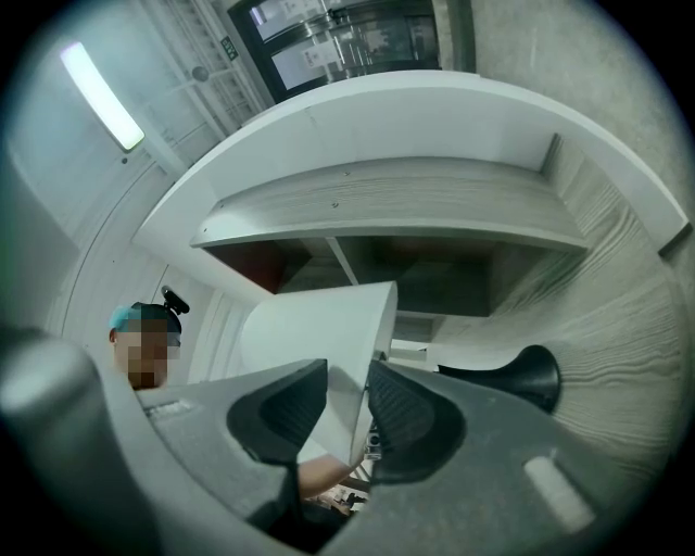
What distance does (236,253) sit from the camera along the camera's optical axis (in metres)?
0.313

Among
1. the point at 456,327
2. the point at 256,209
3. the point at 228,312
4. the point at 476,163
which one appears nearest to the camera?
the point at 476,163

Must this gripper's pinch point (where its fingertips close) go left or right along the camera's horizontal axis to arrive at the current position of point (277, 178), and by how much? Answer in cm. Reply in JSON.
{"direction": "left", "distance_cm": 11.4}

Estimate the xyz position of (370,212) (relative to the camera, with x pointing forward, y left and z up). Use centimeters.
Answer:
(14.5, -1.9, 6.0)

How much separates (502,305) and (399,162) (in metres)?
0.307

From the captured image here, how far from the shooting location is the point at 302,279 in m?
0.441

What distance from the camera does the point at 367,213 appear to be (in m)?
0.145

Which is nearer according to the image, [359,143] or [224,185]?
[359,143]

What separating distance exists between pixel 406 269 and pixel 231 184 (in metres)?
0.416

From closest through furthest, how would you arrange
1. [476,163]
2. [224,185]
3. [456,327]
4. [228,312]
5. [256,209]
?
[476,163] → [256,209] → [224,185] → [456,327] → [228,312]

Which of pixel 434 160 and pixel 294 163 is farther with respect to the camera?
pixel 294 163

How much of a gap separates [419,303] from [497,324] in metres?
0.166

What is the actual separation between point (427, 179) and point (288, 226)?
156 mm

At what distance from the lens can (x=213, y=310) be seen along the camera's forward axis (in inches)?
59.88

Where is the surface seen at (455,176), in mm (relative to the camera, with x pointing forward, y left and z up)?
(141, -113, 107)

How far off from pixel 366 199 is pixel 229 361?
8.377 ft

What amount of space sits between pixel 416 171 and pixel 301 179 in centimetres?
15.4

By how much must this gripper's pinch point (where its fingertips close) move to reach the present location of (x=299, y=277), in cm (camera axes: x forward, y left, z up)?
(34.1, 13.5, 5.2)

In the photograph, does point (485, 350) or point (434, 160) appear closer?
point (434, 160)

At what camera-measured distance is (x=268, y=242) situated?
1.323 ft

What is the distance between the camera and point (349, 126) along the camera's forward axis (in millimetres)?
156

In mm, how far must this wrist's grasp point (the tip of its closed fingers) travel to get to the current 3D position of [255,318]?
103

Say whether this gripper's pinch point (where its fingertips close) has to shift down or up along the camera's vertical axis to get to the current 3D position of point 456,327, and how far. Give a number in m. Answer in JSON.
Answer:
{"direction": "down", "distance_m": 0.111}

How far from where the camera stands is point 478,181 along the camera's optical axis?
13.1 cm

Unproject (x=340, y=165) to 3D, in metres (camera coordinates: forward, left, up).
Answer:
(0.201, 0.013, 0.154)

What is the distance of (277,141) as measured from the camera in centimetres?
18.0

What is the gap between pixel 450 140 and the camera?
142 mm
